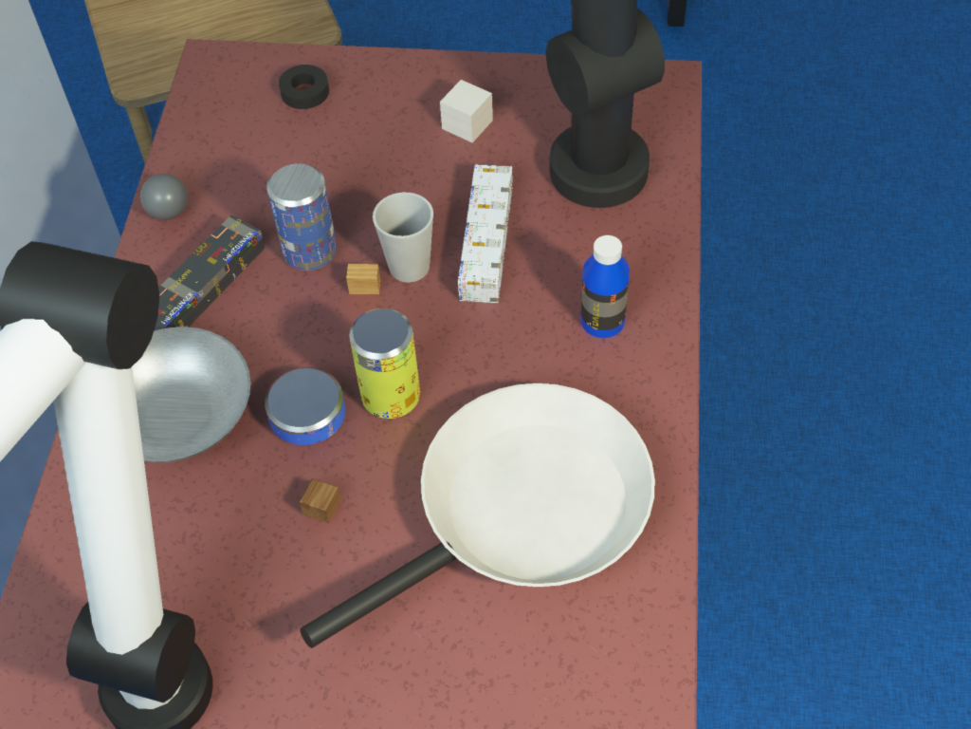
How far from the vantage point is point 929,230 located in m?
2.779

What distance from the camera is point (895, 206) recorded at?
9.250ft

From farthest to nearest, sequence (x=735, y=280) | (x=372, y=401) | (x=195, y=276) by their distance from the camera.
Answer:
(x=735, y=280)
(x=195, y=276)
(x=372, y=401)

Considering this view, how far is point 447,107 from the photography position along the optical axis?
168.8cm

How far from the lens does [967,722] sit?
7.144 ft

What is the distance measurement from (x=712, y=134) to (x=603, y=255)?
162.7 cm

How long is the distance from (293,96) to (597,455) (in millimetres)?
659

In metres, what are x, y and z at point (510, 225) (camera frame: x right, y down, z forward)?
(0.031, -0.170, 1.628)

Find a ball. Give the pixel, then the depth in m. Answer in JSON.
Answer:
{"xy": [164, 196], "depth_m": 1.608}

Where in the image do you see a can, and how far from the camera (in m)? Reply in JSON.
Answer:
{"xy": [385, 363], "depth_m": 1.381}

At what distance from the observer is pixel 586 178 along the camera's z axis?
5.319 ft

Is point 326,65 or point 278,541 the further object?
point 326,65

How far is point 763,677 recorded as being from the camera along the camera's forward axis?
2.233 m

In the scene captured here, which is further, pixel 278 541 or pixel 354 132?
pixel 354 132

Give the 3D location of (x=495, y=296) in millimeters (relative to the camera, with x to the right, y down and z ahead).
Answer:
(12, -79, 1550)

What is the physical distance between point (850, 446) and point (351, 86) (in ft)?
4.034

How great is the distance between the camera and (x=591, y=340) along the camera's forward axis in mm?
1525

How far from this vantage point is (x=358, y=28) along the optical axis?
3194 mm

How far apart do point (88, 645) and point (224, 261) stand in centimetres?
53.7
